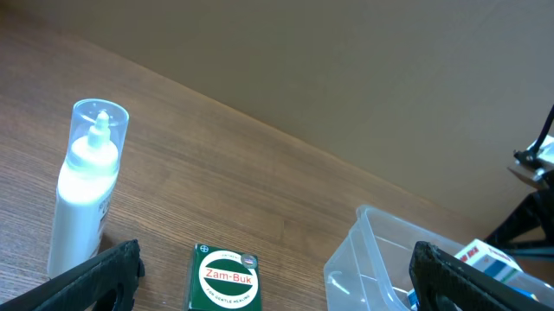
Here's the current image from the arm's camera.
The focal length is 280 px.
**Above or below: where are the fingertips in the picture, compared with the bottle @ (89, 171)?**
below

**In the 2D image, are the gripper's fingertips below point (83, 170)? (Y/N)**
Y

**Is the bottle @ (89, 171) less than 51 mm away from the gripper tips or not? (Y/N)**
N

